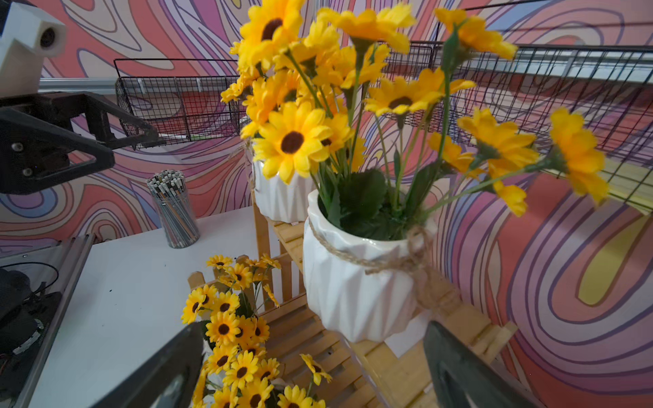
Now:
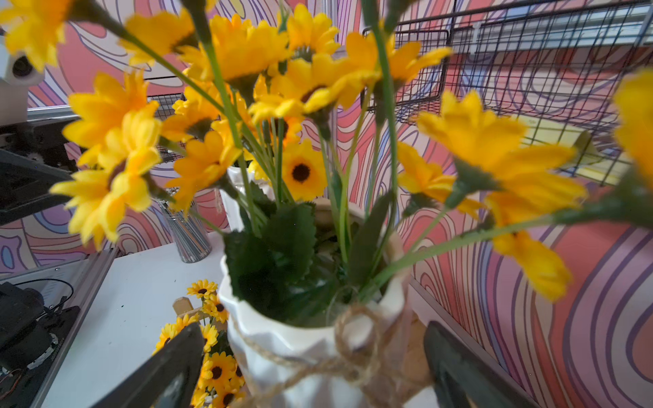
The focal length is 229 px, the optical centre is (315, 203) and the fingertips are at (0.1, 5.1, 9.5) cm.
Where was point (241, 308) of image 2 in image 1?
[341, 233]
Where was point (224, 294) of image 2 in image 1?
[327, 231]
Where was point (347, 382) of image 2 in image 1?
[407, 274]
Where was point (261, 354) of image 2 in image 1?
[352, 261]
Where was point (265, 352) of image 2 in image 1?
[356, 258]
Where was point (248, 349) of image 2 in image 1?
[338, 261]
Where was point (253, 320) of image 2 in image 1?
[352, 238]
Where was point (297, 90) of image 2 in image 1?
[386, 97]
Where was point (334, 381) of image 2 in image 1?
[400, 279]
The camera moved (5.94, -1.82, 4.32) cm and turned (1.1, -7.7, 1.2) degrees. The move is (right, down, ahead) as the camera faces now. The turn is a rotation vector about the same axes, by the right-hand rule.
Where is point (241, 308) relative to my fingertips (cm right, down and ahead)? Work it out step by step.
Same point in image 1: (341, 233)
Lens distortion: small
With the camera's turn undone = (341, 233) rotated by (-1.1, 7.7, -1.2) degrees = (374, 237)
Parallax in x = 374 - 241 = 133 px
Pixels from centre = 374 - 315 = 59 px
Depth = (focal length * move right - pixels from centre * move ahead) / parallax = (229 * 5.94 - 59 * 4.32) / 133 = (1360.26 - 254.88) / 133 = 1105.38 / 133 = 8.3 cm
Right of the camera ~ -2.7 cm
Down from the camera ~ 3.5 cm
From the fingertips = (right, down, depth) - fingertips = (-2.7, 3.5, 8.3) - (0.1, 5.1, 9.5) = (-2.8, -1.6, -1.2) cm
Is that point where the fingertips would close? no
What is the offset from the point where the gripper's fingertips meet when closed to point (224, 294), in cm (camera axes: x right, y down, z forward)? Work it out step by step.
Same point in image 1: (327, 231)
Lens distortion: small
With the camera's turn undone = (327, 231) rotated by (-1.1, 7.7, -1.2) degrees = (359, 235)
Parallax in x = 359 - 224 = 135 px
Pixels from centre = 359 - 315 = 44 px
Depth = (focal length * move right - pixels from centre * move ahead) / parallax = (229 * 5.94 - 44 * 4.32) / 135 = (1360.26 - 190.08) / 135 = 1170.18 / 135 = 8.7 cm
Right of the camera ~ -3.4 cm
Down from the camera ~ 3.2 cm
From the fingertips = (right, down, depth) - fingertips = (-3.4, 3.2, 8.7) - (0.1, 5.1, 9.5) = (-3.5, -1.9, -0.8) cm
Is that point where the fingertips would close? no
